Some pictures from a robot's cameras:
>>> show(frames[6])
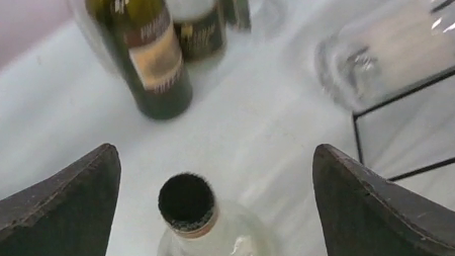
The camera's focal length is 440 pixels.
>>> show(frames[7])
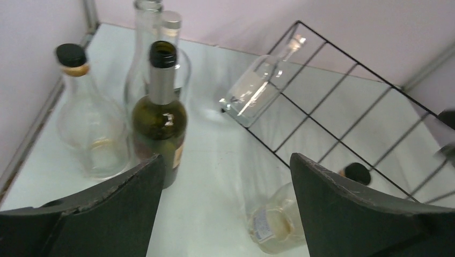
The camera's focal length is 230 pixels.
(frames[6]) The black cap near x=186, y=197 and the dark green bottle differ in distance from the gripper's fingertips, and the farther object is the dark green bottle.
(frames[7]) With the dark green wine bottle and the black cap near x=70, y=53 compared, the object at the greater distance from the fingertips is the black cap.
